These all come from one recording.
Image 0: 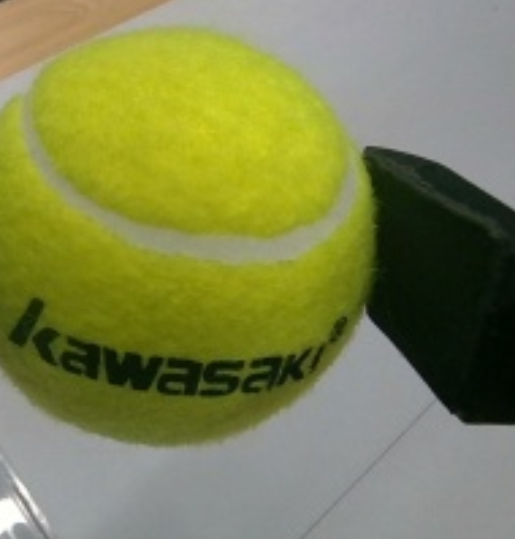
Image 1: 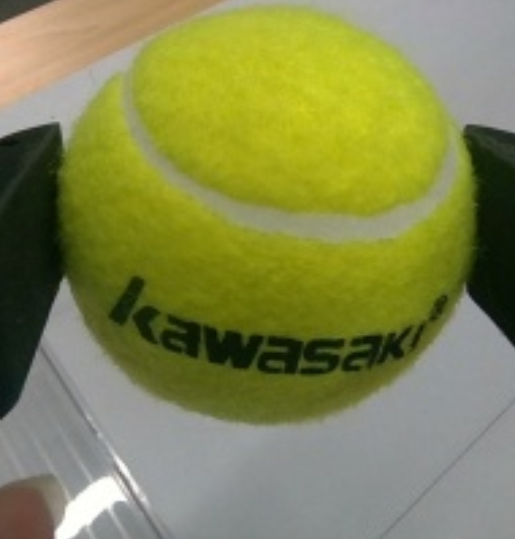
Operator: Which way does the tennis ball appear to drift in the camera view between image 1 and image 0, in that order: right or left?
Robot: left
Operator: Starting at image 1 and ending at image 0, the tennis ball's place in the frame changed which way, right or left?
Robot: left
